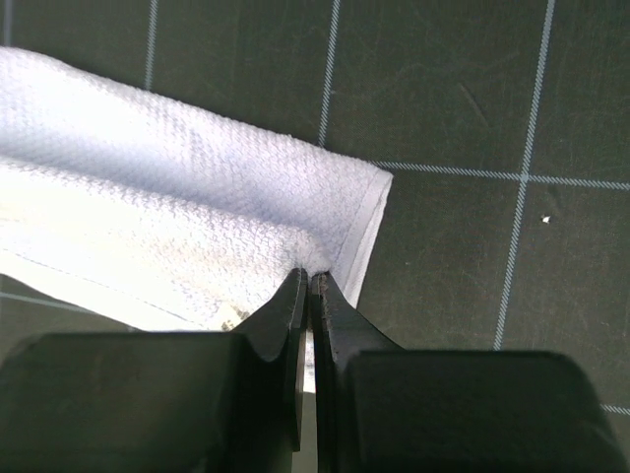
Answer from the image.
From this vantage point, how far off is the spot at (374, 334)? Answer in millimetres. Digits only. 86
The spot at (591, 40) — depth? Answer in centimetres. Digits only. 18.0
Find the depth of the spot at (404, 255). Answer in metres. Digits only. 0.204
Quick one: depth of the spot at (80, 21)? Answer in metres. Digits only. 0.235
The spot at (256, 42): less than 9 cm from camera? no
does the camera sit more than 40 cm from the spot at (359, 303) no
